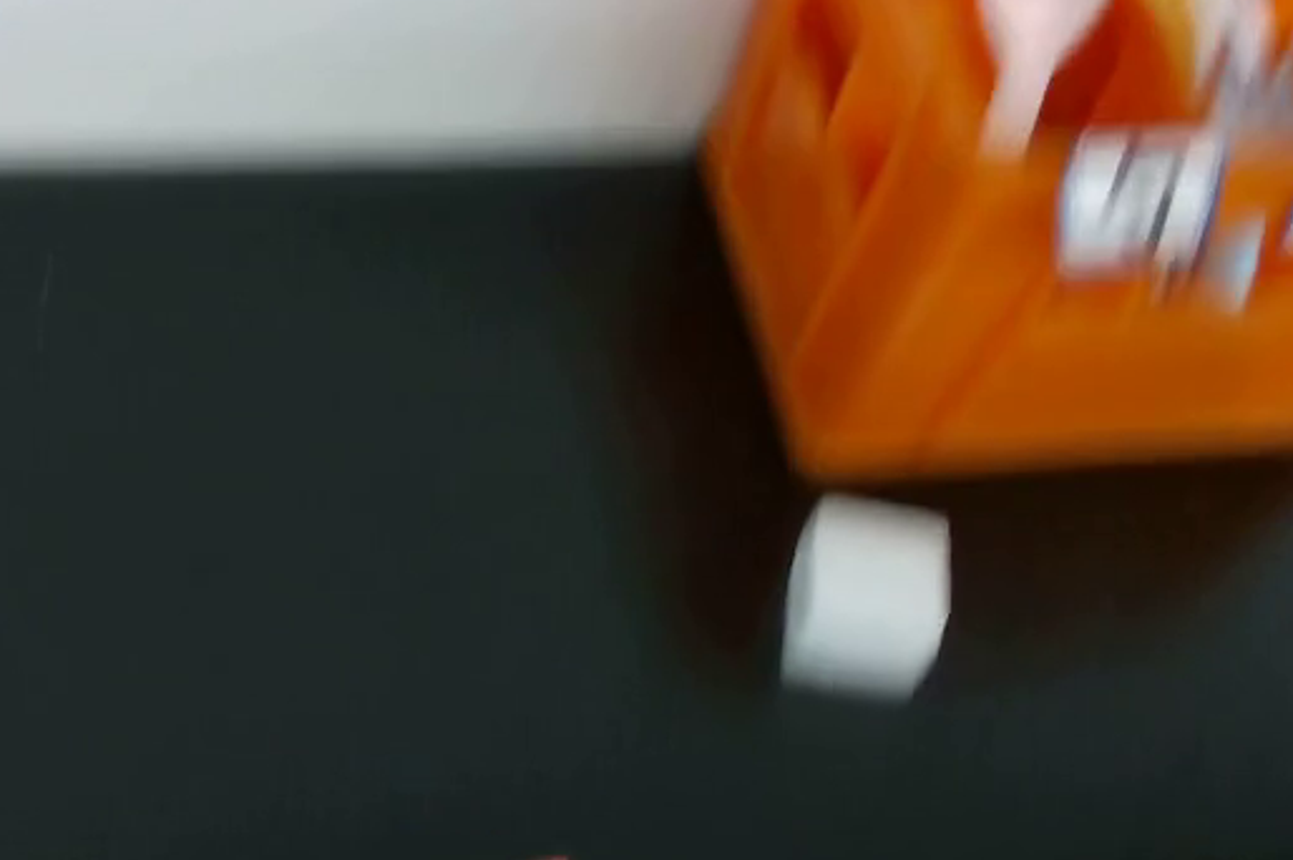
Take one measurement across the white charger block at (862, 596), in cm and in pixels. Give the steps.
Physical size ~ 4.3 cm
Edge pixels: (788, 584), (950, 610)
Size in pixels = sqrt((950 - 788)**2 + (610 - 584)**2) = 164 px
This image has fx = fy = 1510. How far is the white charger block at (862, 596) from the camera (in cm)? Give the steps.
Depth = focal length * physical size / size in pixels = 1510 * 4.3 / 164 = 39.6 cm
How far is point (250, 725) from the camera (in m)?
0.377
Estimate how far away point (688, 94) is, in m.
0.498
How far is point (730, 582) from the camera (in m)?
0.419
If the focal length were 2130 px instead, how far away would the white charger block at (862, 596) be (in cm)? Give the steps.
Depth = focal length * physical size / size in pixels = 2130 * 4.3 / 164 = 55.8 cm
